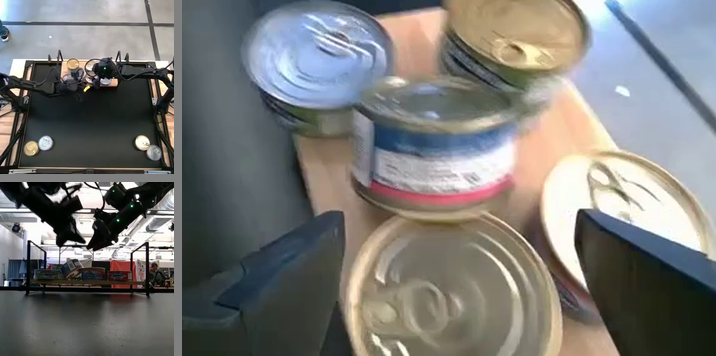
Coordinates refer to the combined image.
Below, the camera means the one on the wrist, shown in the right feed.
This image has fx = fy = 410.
From the fingertips, the distance to the silver-lidded tin at column 317, row 56 comes to 17.0 cm.
For the tool tip to get to the gold-lidded tin at column 512, row 24, move it 3.8 cm right, 4.5 cm up and 14.8 cm forward.
